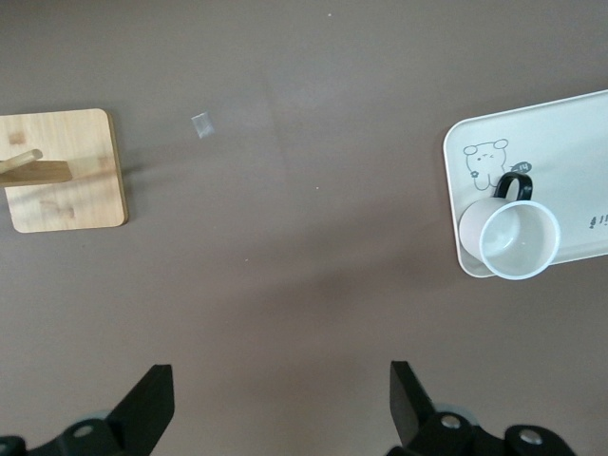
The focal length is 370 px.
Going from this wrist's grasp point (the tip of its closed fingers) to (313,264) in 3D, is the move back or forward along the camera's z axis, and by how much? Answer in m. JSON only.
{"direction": "forward", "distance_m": 0.363}

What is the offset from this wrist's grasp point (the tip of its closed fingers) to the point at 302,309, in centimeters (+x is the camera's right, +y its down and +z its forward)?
(0.4, 5.1, 37.6)

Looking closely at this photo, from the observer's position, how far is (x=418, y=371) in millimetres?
555

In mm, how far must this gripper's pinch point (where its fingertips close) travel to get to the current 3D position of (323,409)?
460

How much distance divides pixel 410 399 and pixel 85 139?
1.749 ft

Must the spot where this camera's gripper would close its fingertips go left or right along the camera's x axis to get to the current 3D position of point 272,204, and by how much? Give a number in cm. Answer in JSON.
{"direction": "left", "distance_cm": 3.8}

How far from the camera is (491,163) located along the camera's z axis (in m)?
0.496

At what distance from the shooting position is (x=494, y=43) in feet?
1.534

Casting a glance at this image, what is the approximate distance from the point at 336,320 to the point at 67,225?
1.337 feet

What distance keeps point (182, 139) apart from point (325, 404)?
445 millimetres

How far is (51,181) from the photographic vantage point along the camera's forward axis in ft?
1.572

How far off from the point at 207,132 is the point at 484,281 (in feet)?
1.452

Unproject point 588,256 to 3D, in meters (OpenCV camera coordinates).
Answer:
(0.396, 0.035, 0.513)

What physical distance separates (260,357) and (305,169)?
0.945 ft

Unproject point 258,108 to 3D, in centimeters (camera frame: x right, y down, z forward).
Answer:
(-6.4, -16.4, 48.9)

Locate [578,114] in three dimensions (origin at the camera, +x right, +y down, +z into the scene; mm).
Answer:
(357, -155, 480)

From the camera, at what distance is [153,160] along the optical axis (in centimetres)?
50.5

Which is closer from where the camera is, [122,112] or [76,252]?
[122,112]

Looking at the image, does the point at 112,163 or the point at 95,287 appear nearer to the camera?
the point at 112,163

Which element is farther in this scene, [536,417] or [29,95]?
[536,417]

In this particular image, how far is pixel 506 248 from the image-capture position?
1.692 feet

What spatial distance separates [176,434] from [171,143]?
0.453 meters

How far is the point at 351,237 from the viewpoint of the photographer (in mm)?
519

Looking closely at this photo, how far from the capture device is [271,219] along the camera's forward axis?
516 millimetres

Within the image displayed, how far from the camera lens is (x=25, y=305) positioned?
0.549 metres
